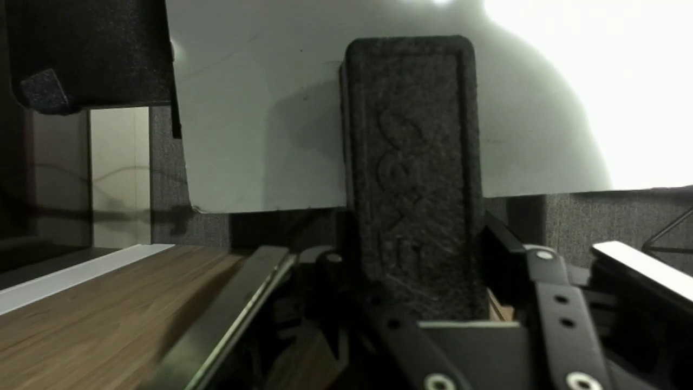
I want to know how far the dark grey felt eraser @ x=414, y=135 is from the spot at x=171, y=206.
[A] 133.8 centimetres [B] 62.3 centimetres
[A] 133.8 centimetres
Which has the larger depth value, the spot at x=503, y=172 or the spot at x=125, y=165?
[A] the spot at x=503, y=172 [B] the spot at x=125, y=165
[B] the spot at x=125, y=165
What's the depth to the dark grey felt eraser @ x=414, y=135?
[A] 56.6 centimetres [B] 23.5 centimetres [C] 15.2 centimetres [D] 36.5 centimetres
[C] 15.2 centimetres
What is the distance between the camera and the spot at x=543, y=171?
[A] 9.8 centimetres [B] 18.6 centimetres [C] 5.2 centimetres
[B] 18.6 centimetres
From where this photo was taken, how far away is the spot at x=670, y=73?
[A] 35.7 centimetres [B] 17.3 centimetres [C] 51.3 centimetres [D] 24.8 centimetres
[B] 17.3 centimetres
